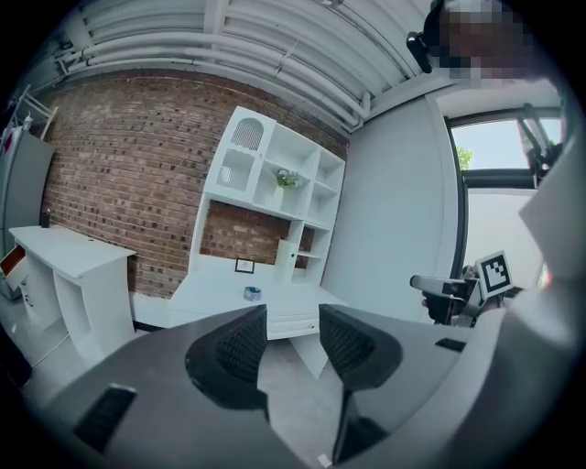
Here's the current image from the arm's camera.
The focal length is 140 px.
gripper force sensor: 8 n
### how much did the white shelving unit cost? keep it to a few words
can't tell from the photo

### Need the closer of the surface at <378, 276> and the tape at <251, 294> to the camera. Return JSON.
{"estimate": "tape at <251, 294>"}

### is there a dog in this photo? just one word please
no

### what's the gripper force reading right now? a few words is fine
it's 8 n

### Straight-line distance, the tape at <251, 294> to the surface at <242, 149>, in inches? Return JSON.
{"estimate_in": 34.5}

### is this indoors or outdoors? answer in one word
indoors

